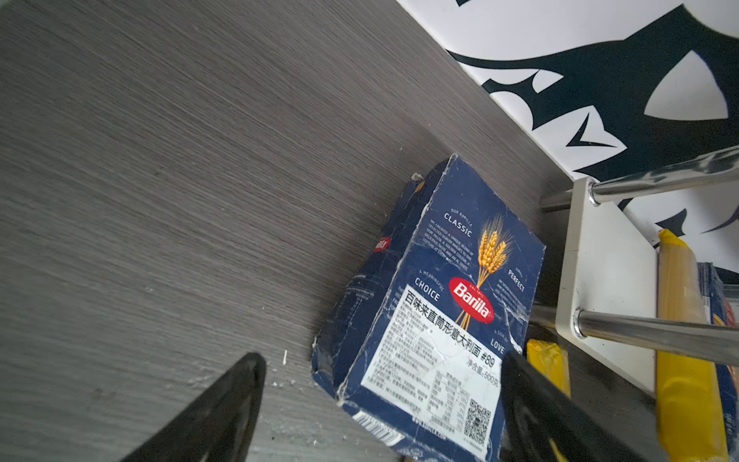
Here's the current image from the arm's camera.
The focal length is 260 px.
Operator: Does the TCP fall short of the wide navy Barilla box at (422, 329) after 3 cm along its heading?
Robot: yes
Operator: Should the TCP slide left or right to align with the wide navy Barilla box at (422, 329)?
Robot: right
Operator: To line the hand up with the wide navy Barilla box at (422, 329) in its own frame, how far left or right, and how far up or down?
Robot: right: 3.3 cm; down: 6.0 cm
